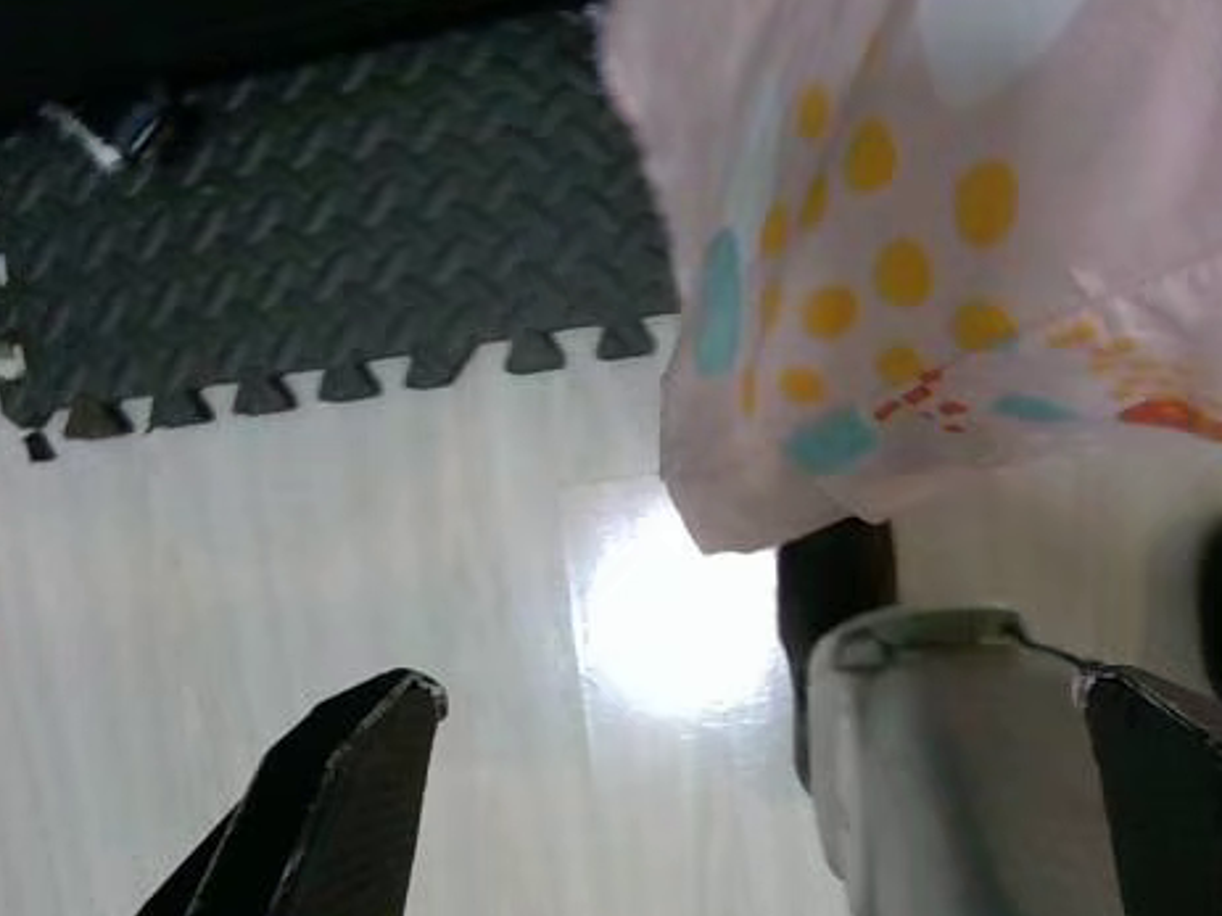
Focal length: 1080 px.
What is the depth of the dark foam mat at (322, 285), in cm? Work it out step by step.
Physical size ≈ 18.0 cm
Endpoints: (267, 76), (353, 400)
Apparent size = √((353 - 267)² + (400 - 76)²) = 335 px
Depth = focal length · physical size / apparent size = 1080 · 18.0 / 335 = 58.0 cm
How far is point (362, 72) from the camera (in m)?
0.586
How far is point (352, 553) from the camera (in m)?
0.670
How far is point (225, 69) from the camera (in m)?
0.567
